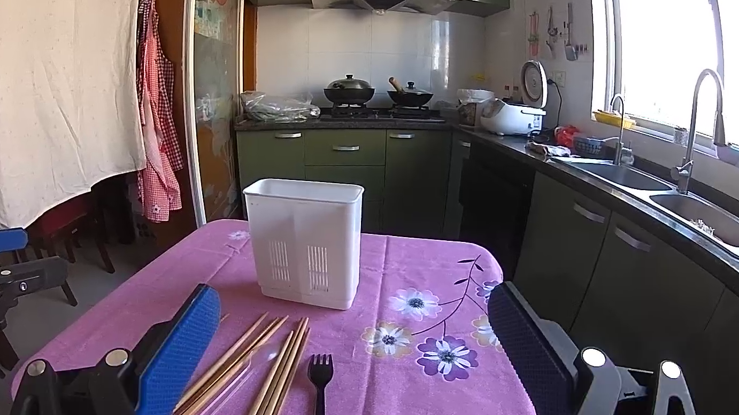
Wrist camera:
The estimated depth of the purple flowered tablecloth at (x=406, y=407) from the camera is 27.3 centimetres.
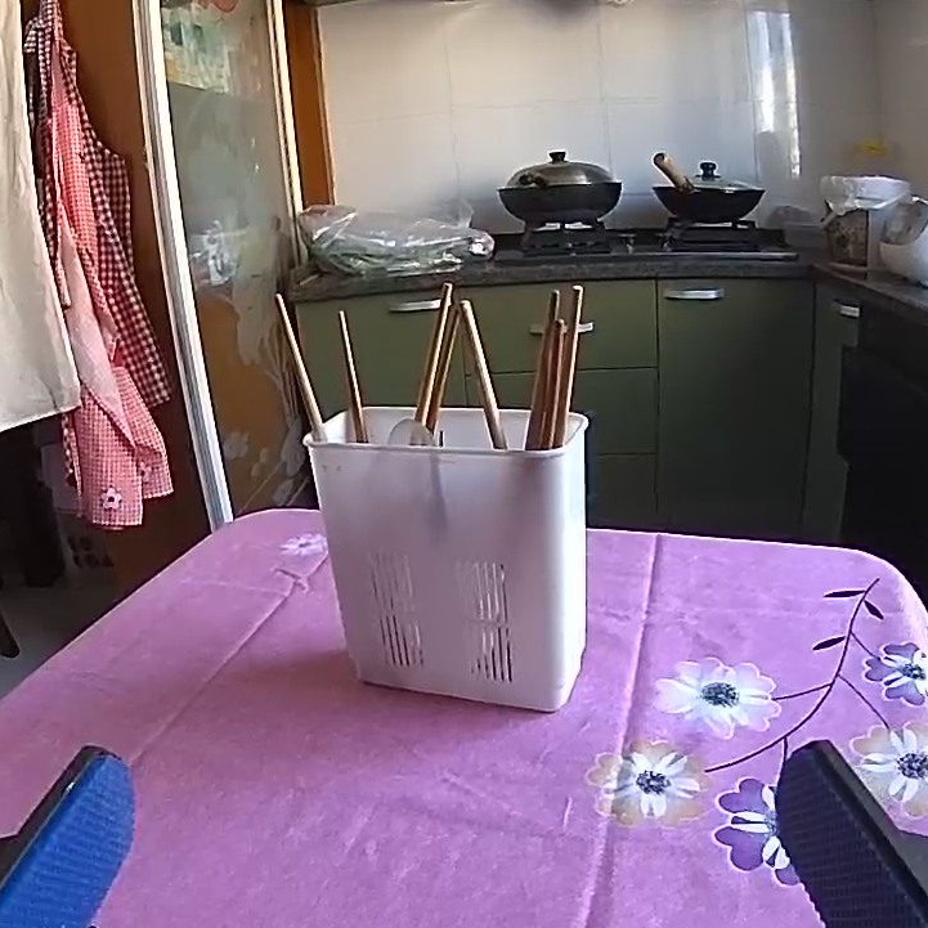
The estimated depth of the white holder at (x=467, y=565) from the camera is 41.2 centimetres.
